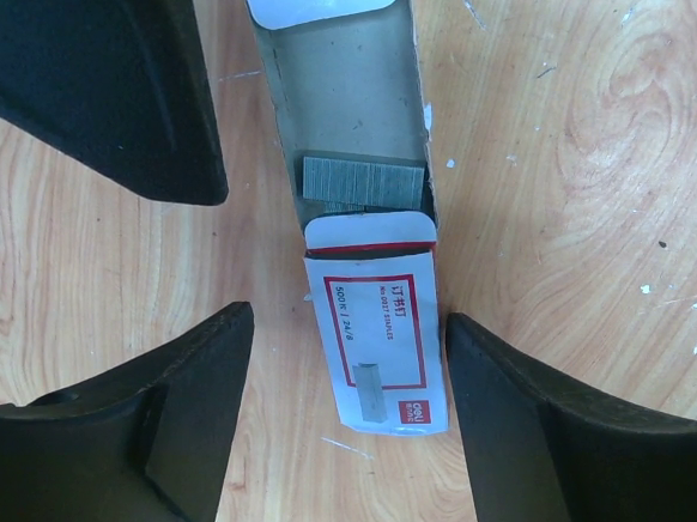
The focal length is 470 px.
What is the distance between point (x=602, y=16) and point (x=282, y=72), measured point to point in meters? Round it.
0.08

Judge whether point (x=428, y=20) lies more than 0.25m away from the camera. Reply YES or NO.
NO

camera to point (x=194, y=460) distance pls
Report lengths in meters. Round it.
0.10

